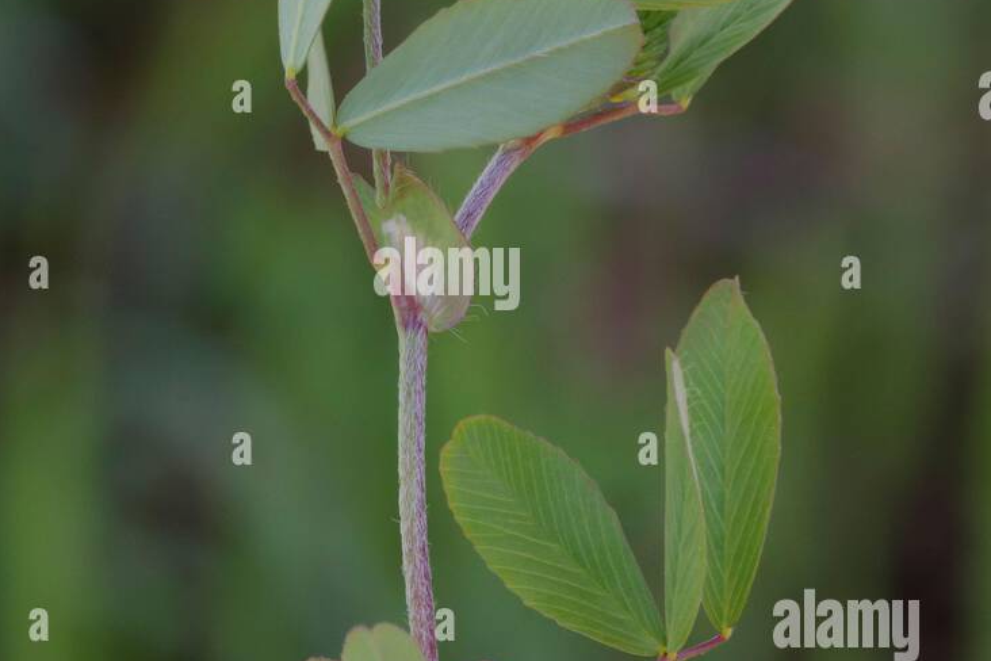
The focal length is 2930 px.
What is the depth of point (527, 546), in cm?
14.8
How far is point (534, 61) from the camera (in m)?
0.134
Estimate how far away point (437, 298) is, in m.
0.132
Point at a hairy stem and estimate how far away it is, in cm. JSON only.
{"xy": [427, 646], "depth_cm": 13.3}
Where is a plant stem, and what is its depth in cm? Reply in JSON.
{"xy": [414, 481], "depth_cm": 12.9}
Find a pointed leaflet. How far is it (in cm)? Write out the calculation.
Location: (731, 442)
Edges: (723, 279), (731, 630)
Apparent size = √((731 - 723)² + (630 - 279)²) = 351 px
Actual size ≈ 1.8 cm
Distance = focal length · actual size / apparent size = 2930 · 1.8 / 351 = 15.0 cm
